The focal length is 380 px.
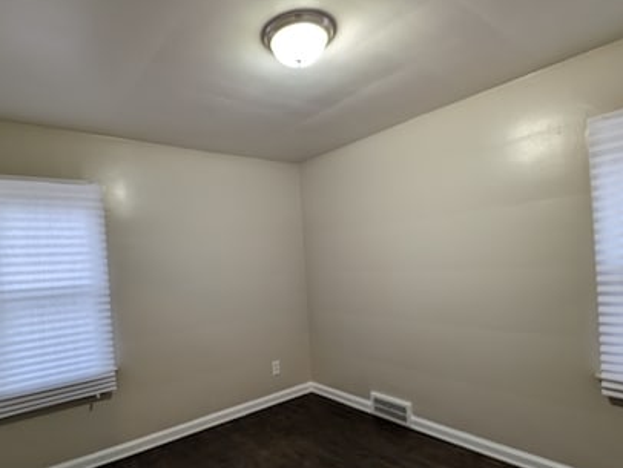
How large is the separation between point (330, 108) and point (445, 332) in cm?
183

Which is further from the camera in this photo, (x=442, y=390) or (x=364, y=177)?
(x=364, y=177)

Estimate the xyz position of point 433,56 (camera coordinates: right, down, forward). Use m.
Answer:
(0.63, -0.94, 2.19)

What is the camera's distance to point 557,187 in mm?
2405

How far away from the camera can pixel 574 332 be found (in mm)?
2308

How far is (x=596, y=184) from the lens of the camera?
2.23 metres

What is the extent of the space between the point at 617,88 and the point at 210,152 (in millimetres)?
2764

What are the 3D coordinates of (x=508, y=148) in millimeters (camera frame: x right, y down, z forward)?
(1226, -528, 2605)

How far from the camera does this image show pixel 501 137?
2639 millimetres

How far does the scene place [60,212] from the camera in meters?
2.41

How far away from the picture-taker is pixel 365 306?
3400 mm

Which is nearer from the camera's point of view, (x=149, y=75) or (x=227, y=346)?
(x=149, y=75)

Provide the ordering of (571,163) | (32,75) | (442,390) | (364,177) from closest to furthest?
(32,75)
(571,163)
(442,390)
(364,177)

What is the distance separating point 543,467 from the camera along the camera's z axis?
2.37 m

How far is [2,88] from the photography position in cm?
196

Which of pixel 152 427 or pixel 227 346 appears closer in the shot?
pixel 152 427

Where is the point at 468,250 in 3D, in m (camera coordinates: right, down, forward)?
(1.07, 0.14, 2.77)

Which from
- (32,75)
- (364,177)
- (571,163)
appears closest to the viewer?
(32,75)

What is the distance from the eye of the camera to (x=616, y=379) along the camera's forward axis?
2.12m

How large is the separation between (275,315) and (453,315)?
1.66 meters

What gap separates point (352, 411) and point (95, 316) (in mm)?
2329

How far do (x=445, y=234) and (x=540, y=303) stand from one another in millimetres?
743

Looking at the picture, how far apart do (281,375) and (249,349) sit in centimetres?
49
